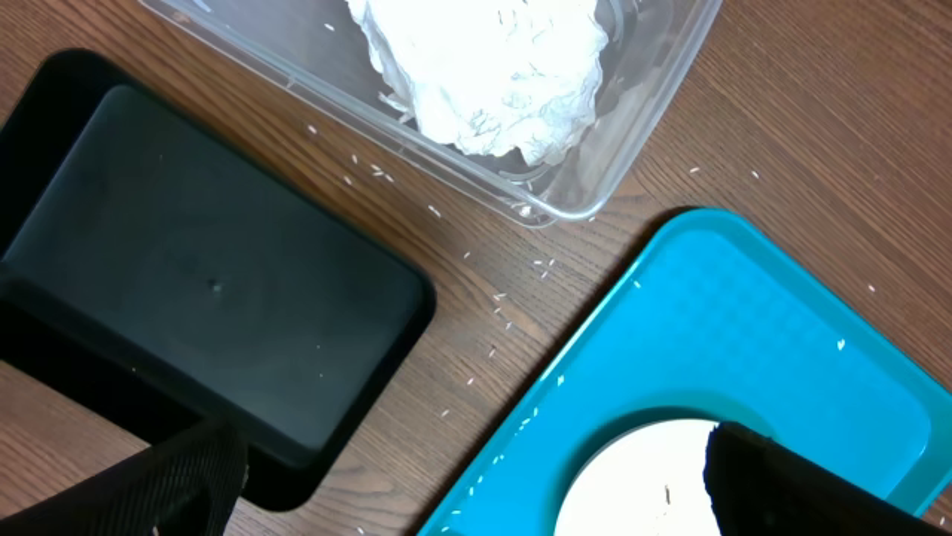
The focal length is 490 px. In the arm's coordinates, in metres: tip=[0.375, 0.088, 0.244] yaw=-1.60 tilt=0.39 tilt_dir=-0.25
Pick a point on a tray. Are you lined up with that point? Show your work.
Tray: at (719, 340)
Where the gripper would land: (444, 291)
Error right in the image ~ 0.204 m
Error up in the image ~ -0.036 m
Image right, in the arm's axes = (cos(yaw), sin(yaw)) = (cos(-1.60), sin(-1.60)) = (-0.029, -1.000)
Image up, in the arm's axes = (-sin(yaw), cos(yaw)) = (1.000, -0.029)
Move = error right * image right + error up * image up = 0.204 * (-0.029, -1.000) + (-0.036) * (1.000, -0.029) = (-0.042, -0.203) m
Goal = tip + move = (0.375, 0.088) + (-0.042, -0.203) = (0.333, -0.115) m
Length of the move = sqrt((-0.042)**2 + (-0.203)**2) = 0.207 m
Lined up (within 0.02 m)? 0.207 >= 0.02, so no
